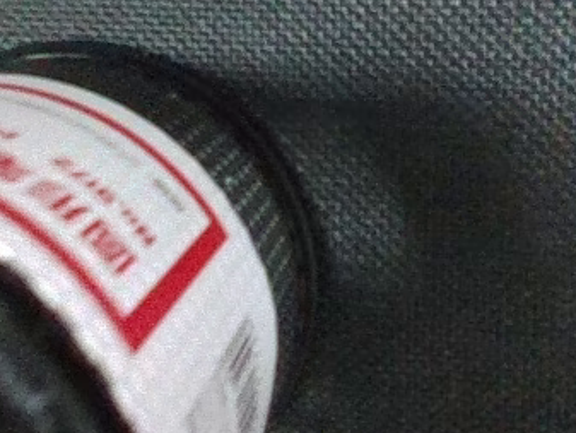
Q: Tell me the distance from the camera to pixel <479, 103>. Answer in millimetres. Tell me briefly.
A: The scene depth at pixel <479, 103> is 166 millimeters.
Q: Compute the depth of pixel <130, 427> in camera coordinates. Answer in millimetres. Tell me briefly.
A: The z-distance from the camera to pixel <130, 427> is 90 millimeters.
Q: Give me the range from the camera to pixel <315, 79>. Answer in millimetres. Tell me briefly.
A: Along the camera's viewing axis, pixel <315, 79> is 170 millimeters out.
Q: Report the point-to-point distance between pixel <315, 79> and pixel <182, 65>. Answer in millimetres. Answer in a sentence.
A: The direct distance between pixel <315, 79> and pixel <182, 65> works out to 22 millimeters.
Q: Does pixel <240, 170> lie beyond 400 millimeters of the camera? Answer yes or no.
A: no
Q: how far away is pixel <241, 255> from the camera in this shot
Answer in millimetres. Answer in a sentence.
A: Seen from the camera, pixel <241, 255> lies at a depth of 135 millimeters.
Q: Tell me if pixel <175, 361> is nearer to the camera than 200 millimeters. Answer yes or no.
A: yes
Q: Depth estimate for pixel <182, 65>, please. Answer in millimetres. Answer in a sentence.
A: The estimated depth of pixel <182, 65> from the camera is 172 millimeters.
